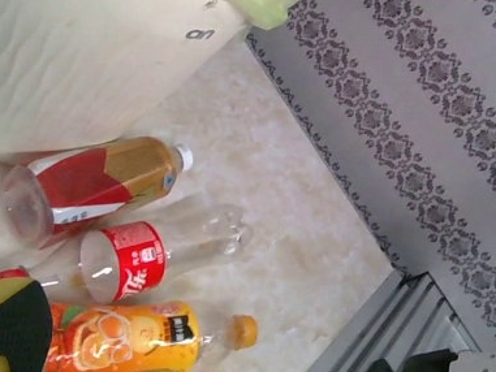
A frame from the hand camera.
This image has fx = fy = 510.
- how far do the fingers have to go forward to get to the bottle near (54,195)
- 10.4 inches
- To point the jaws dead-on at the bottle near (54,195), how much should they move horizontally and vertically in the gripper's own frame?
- 7.7 inches to the left / 6.2 inches down
